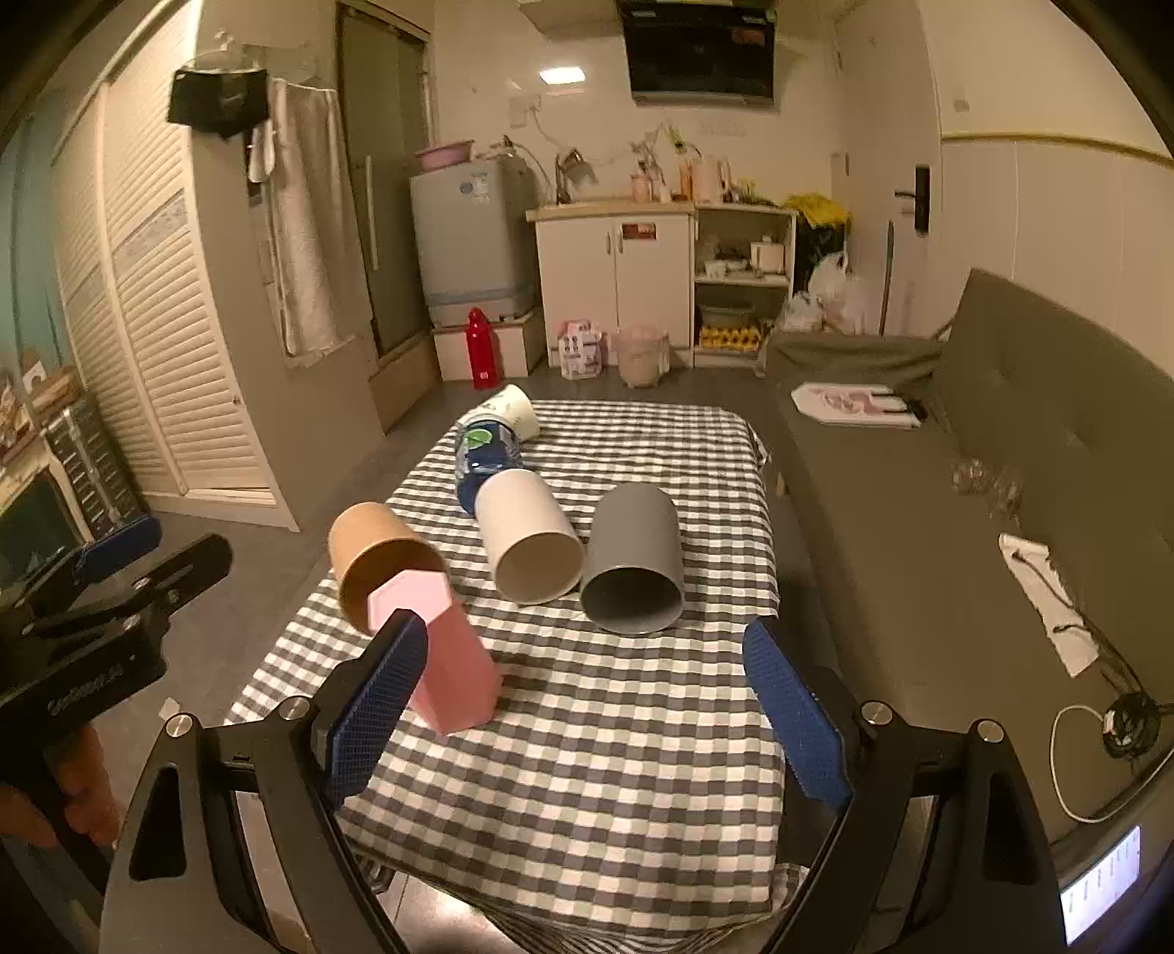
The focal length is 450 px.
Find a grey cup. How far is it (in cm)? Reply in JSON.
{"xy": [629, 601], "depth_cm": 33.2}
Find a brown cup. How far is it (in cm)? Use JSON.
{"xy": [373, 544], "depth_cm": 28.0}
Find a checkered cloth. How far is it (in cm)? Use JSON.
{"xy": [613, 813], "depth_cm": 20.5}
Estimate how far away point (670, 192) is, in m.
1.70
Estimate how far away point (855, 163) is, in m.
1.41
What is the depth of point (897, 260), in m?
1.27
